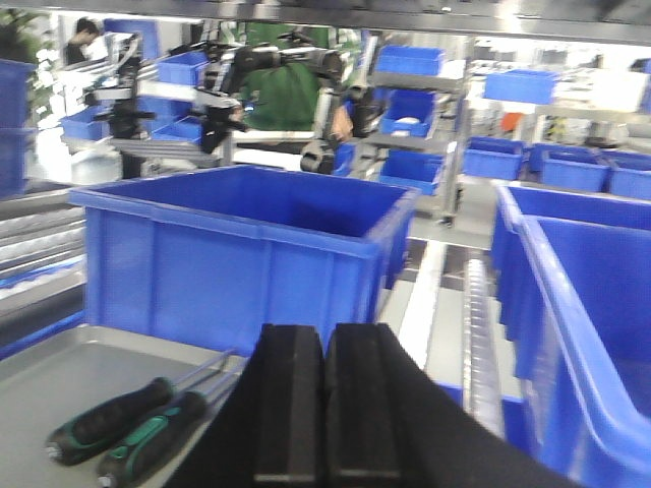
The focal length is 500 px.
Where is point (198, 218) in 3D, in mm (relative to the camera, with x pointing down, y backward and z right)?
(-10, -511, -127)

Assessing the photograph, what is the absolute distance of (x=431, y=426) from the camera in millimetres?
81

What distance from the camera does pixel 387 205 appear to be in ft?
2.999

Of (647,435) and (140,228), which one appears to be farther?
(140,228)

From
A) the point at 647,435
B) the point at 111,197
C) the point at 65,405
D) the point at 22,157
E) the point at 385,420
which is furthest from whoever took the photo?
the point at 22,157

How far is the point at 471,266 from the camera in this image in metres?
1.011

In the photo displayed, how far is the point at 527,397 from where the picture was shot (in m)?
0.493

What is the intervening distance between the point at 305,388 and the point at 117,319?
55.2 centimetres

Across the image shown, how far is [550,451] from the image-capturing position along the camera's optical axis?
360 mm

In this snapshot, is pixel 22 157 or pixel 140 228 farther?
pixel 22 157

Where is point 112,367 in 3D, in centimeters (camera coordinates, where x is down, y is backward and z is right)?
(14.4, -52.5, -21.8)

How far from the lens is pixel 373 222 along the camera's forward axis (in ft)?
3.042

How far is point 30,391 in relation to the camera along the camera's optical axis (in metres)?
0.475

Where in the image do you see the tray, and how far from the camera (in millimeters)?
(61, 371), 511 millimeters

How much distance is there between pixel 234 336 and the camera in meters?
0.545

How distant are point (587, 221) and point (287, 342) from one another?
1.059 m

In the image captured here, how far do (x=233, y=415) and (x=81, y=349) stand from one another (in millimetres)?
541

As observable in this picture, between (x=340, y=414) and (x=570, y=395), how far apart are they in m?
0.298
